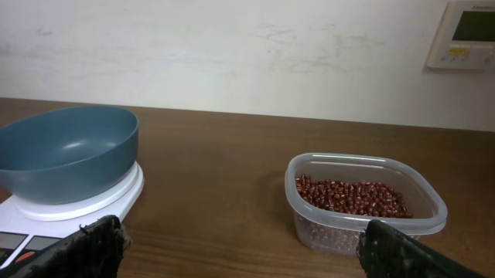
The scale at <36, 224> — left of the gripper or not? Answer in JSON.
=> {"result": true}
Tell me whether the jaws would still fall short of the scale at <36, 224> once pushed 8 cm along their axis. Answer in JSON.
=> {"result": true}
